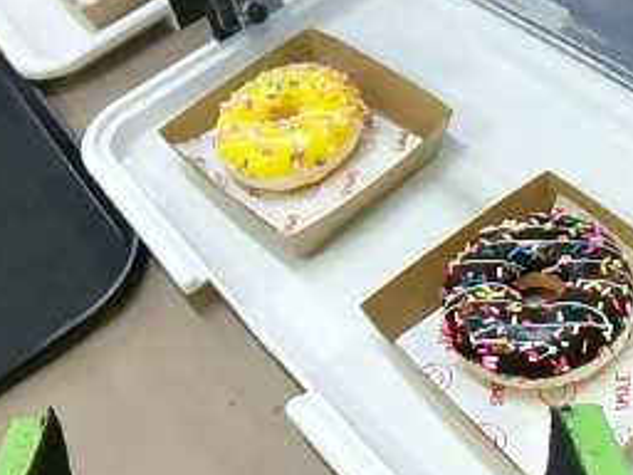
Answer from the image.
In the image, the yellow donut at (290, 127) is, relative to the dark sprinkled donut at (537, 295), on the left.
Sliding the dark sprinkled donut at (537, 295) over to the yellow donut at (290, 127) would move it in the image in this vertical direction: up.
